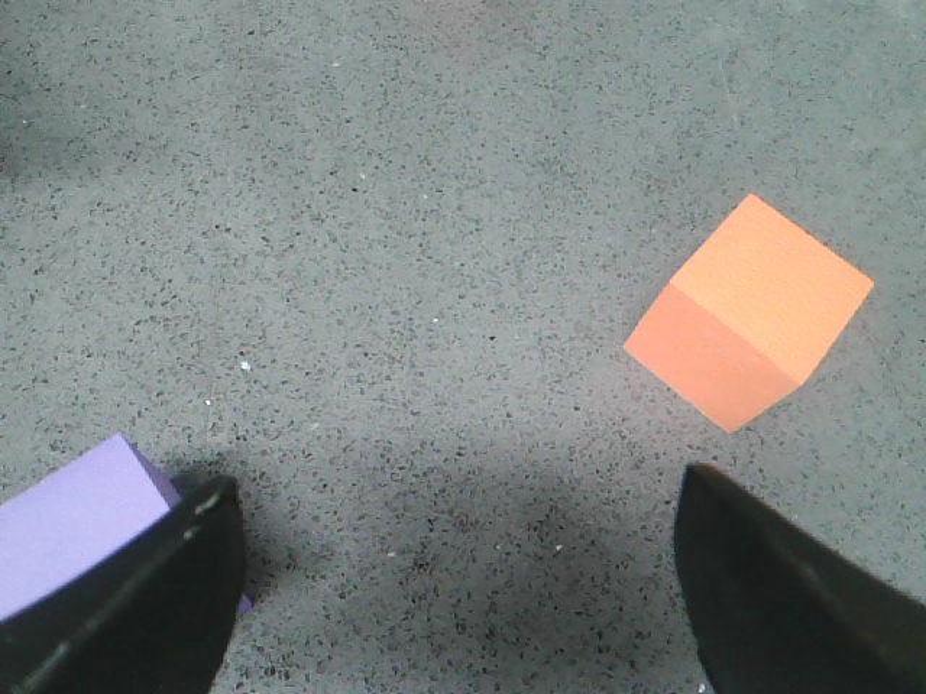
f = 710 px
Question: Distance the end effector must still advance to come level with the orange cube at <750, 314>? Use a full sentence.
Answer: The axial distance from the jaws to the orange cube at <750, 314> is 157 millimeters.

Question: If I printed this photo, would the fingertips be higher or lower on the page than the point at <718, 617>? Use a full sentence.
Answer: In the photo, the fingertips appear higher than the point at <718, 617>.

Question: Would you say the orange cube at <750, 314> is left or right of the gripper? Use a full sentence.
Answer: To bring the tool in line with the orange cube at <750, 314>, nudge it right.

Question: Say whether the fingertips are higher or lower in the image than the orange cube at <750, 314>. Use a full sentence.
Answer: The fingertips are lower in the image.

